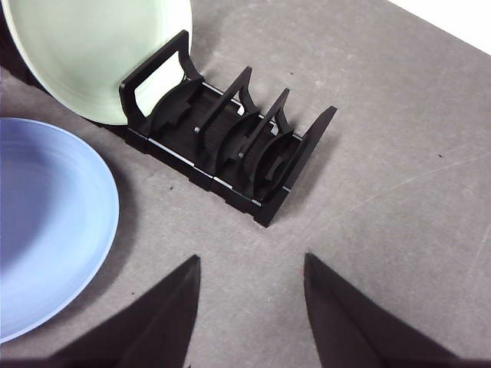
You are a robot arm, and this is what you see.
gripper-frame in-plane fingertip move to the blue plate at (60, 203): 17.1 cm left, 5.7 cm down
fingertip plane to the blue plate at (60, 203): 17.9 cm
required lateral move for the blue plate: left
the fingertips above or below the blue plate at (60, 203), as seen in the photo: below
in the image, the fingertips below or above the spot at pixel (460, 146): below
